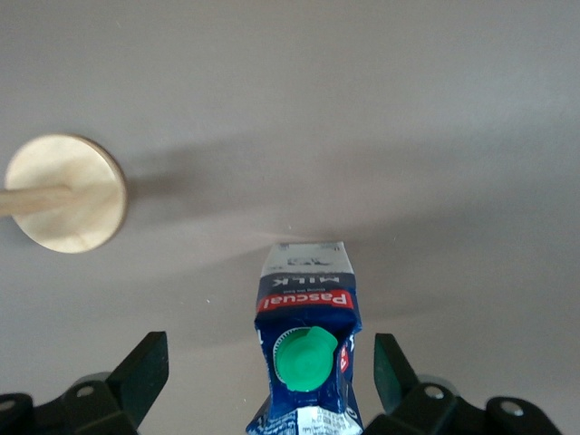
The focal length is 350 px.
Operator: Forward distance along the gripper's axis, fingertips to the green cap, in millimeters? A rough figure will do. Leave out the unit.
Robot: 10
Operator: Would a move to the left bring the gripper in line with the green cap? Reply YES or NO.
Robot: NO.
